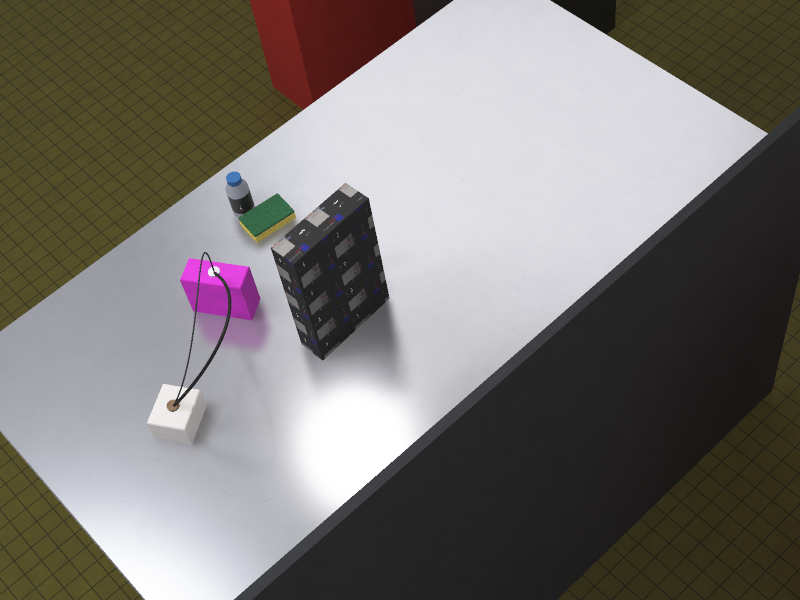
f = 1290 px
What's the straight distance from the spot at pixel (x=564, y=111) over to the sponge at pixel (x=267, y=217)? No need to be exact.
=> 67 centimeters
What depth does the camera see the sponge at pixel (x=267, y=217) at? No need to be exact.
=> 263 centimeters
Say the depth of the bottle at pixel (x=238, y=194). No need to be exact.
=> 261 centimeters
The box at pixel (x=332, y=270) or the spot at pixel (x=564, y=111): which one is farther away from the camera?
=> the spot at pixel (x=564, y=111)
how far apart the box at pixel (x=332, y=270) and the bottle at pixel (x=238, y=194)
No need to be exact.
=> 41 centimeters
